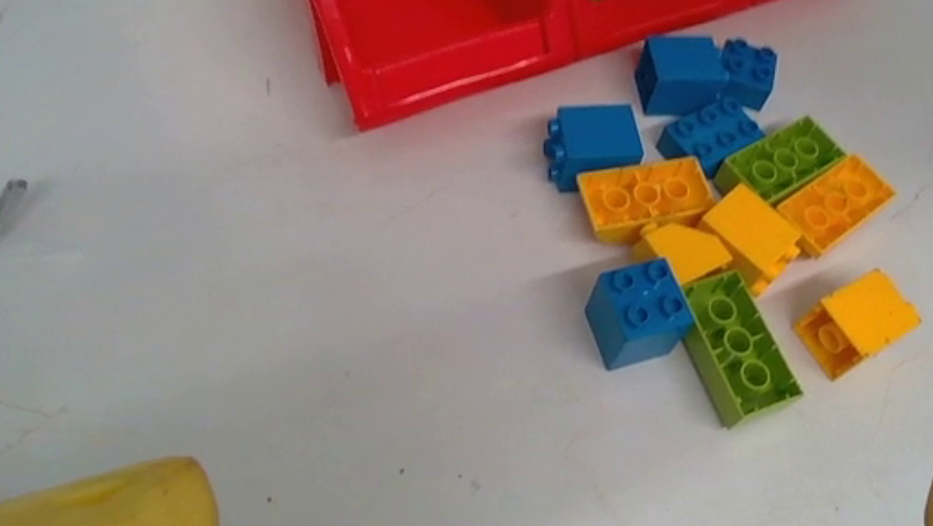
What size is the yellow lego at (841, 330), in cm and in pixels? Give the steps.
True span ~ 4.8 cm
Endpoints: (810, 351), (899, 294)
Span in pixels = sqrt((899 - 810)**2 + (351 - 294)**2) = 106 px
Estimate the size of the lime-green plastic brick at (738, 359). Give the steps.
True span ~ 6.1 cm
Endpoints: (700, 283), (763, 409)
Span in pixels = sqrt((763 - 700)**2 + (409 - 283)**2) = 141 px
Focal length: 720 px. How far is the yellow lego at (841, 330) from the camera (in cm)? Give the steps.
Depth = focal length * true span / span in pixels = 720 * 4.8 / 106 = 32.6 cm
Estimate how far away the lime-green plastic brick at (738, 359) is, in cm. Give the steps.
Depth = focal length * true span / span in pixels = 720 * 6.1 / 141 = 31.1 cm
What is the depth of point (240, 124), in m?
0.359
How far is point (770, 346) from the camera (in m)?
0.316
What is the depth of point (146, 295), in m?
0.308
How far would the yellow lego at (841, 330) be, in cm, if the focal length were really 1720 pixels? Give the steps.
Depth = focal length * true span / span in pixels = 1720 * 4.8 / 106 = 77.9 cm
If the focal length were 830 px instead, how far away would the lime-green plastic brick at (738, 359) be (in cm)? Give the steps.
Depth = focal length * true span / span in pixels = 830 * 6.1 / 141 = 35.9 cm
